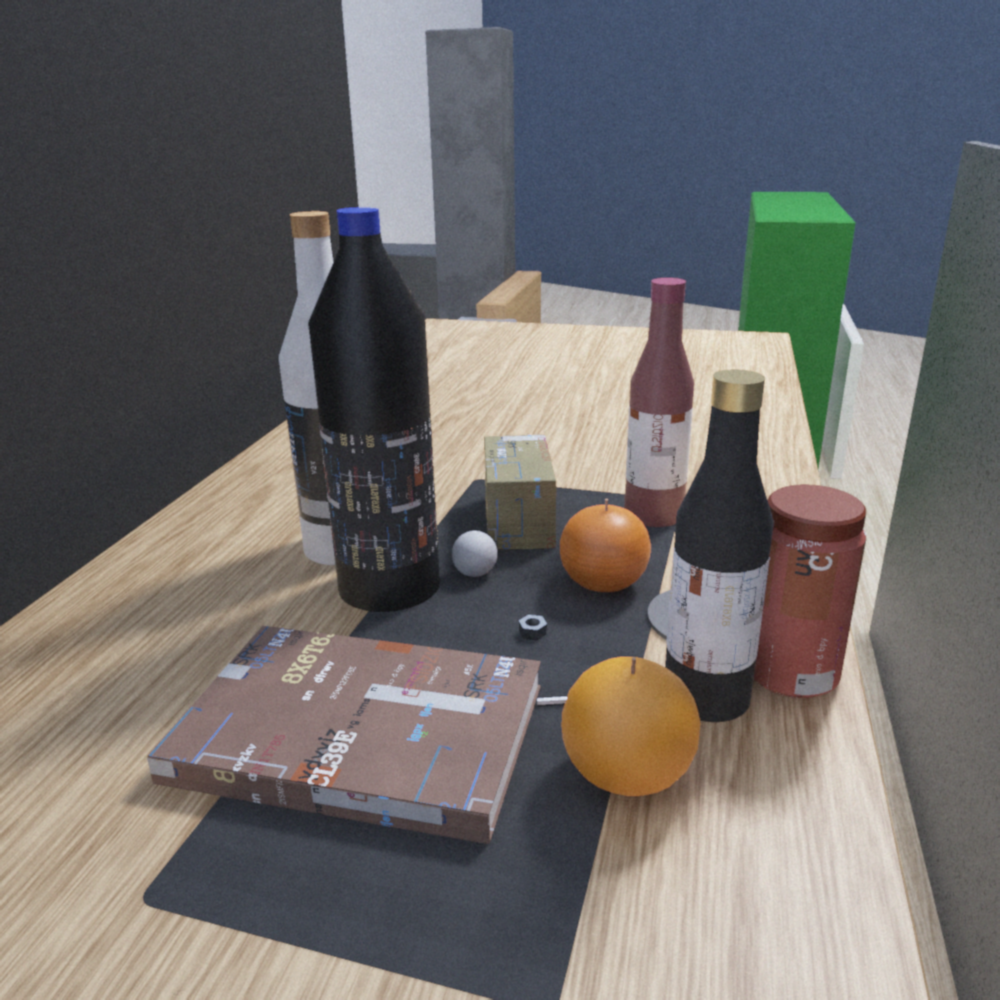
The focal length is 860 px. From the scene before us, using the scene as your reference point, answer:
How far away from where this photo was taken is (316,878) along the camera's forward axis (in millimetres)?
466

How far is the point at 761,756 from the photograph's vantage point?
54.6 cm

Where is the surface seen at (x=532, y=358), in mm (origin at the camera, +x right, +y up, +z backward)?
(53, 229, -1395)

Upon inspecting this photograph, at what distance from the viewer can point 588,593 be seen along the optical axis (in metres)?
0.729

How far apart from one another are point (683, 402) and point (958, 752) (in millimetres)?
667

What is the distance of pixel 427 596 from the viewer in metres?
0.723

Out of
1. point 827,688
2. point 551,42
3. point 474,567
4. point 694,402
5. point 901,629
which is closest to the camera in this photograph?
point 827,688

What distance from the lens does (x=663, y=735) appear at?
1.573 ft

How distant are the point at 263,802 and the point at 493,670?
0.172 m

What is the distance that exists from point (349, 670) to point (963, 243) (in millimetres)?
1171

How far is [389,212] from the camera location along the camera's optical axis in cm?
462.6

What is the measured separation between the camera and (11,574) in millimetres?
872

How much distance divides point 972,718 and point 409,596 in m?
0.771

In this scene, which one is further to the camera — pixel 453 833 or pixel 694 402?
pixel 694 402

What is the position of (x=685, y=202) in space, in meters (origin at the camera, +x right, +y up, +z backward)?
(0.929, 1.490, -4.307)

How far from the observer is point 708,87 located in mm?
4040

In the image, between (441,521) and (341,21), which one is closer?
(441,521)
